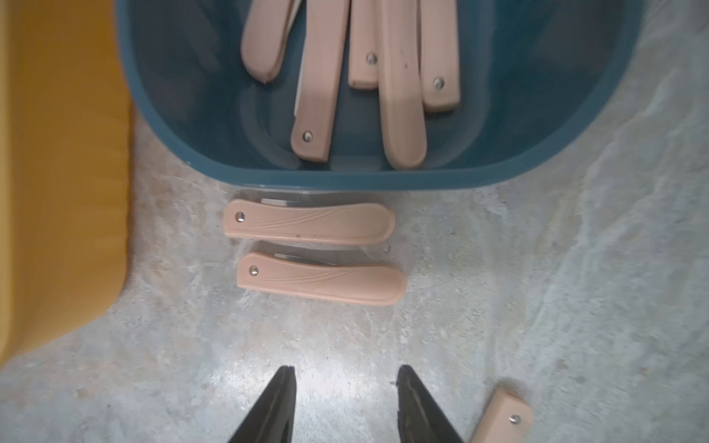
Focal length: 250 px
Question: Whether the dark blue plastic tub located at (173, 126) is to the gripper's right. Yes or no?
Answer: no

Question: How far does the hand have to reach forward to get level with the dark blue plastic tub located at (173, 126)? In cm, please. A rough figure will do.
Answer: 3 cm

